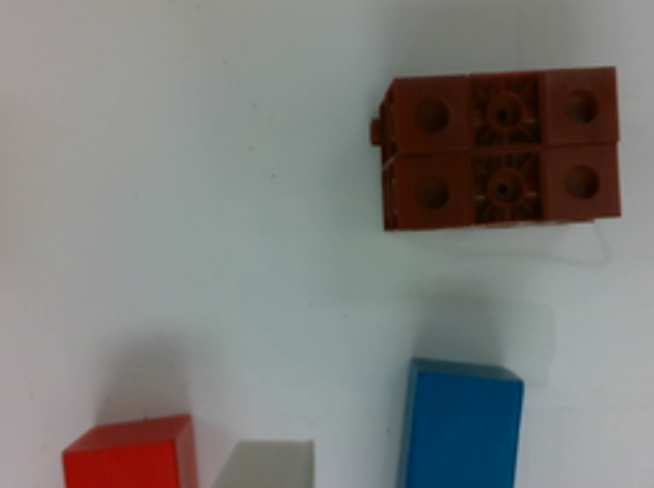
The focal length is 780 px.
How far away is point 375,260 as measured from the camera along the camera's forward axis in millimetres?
232

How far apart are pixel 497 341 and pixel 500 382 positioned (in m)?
0.03

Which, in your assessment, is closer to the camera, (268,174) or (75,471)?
(75,471)

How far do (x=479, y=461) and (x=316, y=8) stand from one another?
13.7cm

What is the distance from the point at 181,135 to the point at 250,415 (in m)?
0.09

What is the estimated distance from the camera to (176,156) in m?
0.23

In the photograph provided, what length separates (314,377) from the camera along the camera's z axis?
0.759ft

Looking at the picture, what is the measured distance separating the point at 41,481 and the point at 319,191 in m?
0.12

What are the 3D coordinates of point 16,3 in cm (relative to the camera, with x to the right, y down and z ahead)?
(-8.9, -6.9, 23.1)

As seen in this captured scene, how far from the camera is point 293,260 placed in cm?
23.2

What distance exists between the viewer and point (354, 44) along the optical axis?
0.23m

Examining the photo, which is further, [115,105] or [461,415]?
[115,105]

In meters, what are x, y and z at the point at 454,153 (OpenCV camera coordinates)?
(0.032, -0.023, 0.195)

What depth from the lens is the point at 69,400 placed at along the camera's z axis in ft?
0.76

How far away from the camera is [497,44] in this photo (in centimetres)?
23.3

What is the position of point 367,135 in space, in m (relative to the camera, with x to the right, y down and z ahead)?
(0.012, -0.032, 0.232)

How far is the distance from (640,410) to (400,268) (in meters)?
0.08

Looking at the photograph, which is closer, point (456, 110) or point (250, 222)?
point (456, 110)

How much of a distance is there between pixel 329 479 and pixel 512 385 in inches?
2.54

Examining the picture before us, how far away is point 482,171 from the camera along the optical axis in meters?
0.20

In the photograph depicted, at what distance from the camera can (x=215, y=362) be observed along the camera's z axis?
23.1 cm
